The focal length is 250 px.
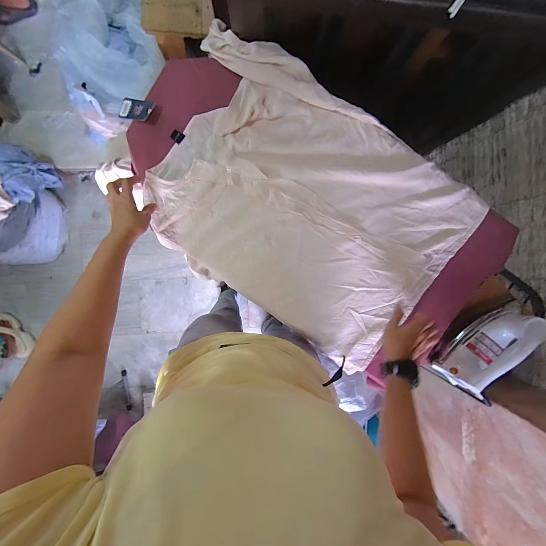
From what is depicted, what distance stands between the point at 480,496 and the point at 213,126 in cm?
105.7

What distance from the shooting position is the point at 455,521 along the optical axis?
674mm

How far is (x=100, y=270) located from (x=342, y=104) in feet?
1.830

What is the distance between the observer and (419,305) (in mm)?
571

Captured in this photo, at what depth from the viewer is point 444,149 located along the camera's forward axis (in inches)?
34.91

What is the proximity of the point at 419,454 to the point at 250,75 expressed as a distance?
29.89 inches

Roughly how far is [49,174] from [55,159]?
0.623ft

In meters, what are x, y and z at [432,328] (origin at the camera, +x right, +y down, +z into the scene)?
(0.325, 0.114, 0.508)

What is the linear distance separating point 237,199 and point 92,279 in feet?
1.035

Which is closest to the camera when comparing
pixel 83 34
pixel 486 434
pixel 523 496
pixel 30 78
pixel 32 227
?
pixel 523 496

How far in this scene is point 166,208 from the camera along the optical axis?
0.564m

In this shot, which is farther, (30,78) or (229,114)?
(30,78)

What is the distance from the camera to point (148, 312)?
1365 mm

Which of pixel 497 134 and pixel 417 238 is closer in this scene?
pixel 417 238

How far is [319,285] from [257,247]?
0.544ft

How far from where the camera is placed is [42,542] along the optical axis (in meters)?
0.150

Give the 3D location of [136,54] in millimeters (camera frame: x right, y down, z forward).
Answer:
(-571, -913, 1040)

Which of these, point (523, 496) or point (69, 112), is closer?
point (523, 496)

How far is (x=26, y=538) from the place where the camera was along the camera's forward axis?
0.149 meters

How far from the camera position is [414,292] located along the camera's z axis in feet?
1.854

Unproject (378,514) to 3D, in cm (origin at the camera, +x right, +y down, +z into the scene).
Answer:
(7.9, 18.1, 18.7)

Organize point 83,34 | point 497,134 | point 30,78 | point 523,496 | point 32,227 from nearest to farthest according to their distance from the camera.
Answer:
point 523,496
point 497,134
point 83,34
point 32,227
point 30,78

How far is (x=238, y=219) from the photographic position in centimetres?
56.1
